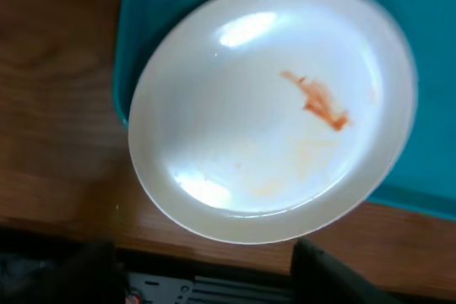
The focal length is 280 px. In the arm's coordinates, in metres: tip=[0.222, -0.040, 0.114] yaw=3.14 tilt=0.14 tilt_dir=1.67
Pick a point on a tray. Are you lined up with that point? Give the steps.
Tray: at (438, 127)
Where the gripper would land: (200, 111)
Offset right in the image ~ 0.182 m
Offset up in the image ~ -0.018 m
Image right, in the arm's axes = (cos(yaw), sin(yaw)) = (cos(3.14), sin(3.14)) = (-1.000, 0.002)
Image up, in the arm's axes = (-sin(yaw), cos(yaw)) = (-0.002, -1.000)
Move = offset right * image right + offset up * image up = 0.182 * (-1.000, 0.002) + (-0.018) * (-0.002, -1.000) = (-0.182, 0.018) m
Goal = tip + move = (0.222, -0.040) + (-0.182, 0.018) = (0.040, -0.022) m
Length of the move = sqrt((-0.182)**2 + 0.018**2) = 0.183 m
Lined up (within 0.02 m)? 0.183 >= 0.02, so no
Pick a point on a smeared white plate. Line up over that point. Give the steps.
Smeared white plate: at (261, 127)
Where the gripper would land: (200, 111)
Offset right in the image ~ 0.043 m
Offset up in the image ~ -0.013 m
Image right, in the arm's axes = (cos(yaw), sin(yaw)) = (cos(3.14), sin(3.14)) = (-1.000, 0.002)
Image up, in the arm's axes = (-sin(yaw), cos(yaw)) = (-0.002, -1.000)
Move = offset right * image right + offset up * image up = 0.043 * (-1.000, 0.002) + (-0.013) * (-0.002, -1.000) = (-0.043, 0.013) m
Goal = tip + move = (0.222, -0.040) + (-0.043, 0.013) = (0.179, -0.027) m
Length of the move = sqrt((-0.043)**2 + 0.013**2) = 0.045 m
Lined up already (within 0.02 m)? 0.045 >= 0.02, so no
